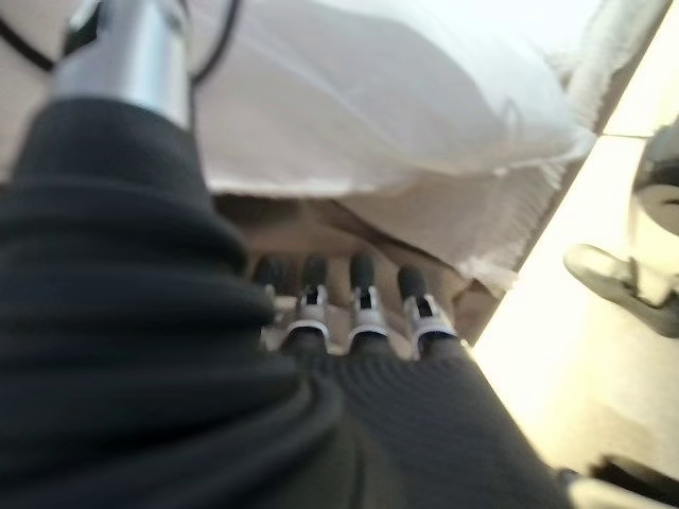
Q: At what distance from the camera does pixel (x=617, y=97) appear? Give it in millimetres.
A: about 497 mm
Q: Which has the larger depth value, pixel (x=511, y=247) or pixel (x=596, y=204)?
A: pixel (x=596, y=204)
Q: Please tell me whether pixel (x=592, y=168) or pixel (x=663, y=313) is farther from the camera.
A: pixel (x=592, y=168)
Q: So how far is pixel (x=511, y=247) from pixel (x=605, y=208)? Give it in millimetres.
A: about 281 mm
